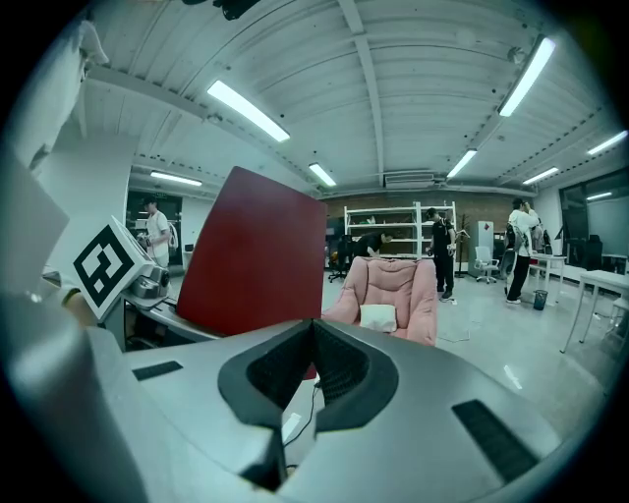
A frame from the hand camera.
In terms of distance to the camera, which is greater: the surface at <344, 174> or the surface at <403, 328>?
surface at <344, 174>
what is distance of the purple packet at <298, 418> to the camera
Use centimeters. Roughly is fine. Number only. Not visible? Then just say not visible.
not visible
